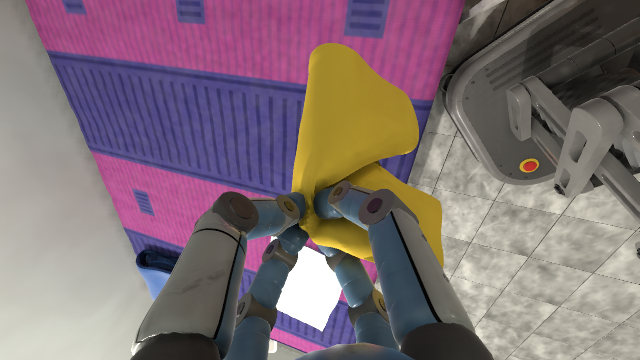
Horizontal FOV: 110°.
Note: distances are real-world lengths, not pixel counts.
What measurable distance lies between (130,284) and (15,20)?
1.192m

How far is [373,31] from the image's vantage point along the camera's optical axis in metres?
0.459

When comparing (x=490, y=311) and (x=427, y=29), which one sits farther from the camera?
(x=490, y=311)

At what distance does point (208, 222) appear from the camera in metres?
0.063

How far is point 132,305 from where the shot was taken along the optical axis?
1266 mm

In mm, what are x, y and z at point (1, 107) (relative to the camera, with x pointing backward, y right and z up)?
(-688, -975, 222)

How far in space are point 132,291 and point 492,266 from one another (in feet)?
6.400

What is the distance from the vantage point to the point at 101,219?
3.346ft

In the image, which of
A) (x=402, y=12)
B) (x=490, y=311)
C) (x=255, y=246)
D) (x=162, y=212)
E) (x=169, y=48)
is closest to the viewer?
(x=402, y=12)

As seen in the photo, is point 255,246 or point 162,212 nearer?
point 255,246

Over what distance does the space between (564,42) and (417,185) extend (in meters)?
0.664

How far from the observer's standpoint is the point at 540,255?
1074mm

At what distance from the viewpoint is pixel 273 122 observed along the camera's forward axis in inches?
24.32

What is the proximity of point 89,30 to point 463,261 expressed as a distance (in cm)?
178.1

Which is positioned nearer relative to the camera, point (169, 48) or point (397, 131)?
point (397, 131)

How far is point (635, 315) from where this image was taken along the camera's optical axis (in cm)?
107.0

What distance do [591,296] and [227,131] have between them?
179.7cm

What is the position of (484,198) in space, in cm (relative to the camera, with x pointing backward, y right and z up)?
(-103.2, 75.6, -8.5)

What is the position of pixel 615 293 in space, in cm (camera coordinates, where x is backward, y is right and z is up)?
(-105.1, 138.2, -53.1)

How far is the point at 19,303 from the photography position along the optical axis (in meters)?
0.821

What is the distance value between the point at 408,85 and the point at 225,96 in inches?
18.68

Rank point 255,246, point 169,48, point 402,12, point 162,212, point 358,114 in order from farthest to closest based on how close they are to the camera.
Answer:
point 162,212 → point 255,246 → point 169,48 → point 402,12 → point 358,114

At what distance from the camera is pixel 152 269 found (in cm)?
102.2
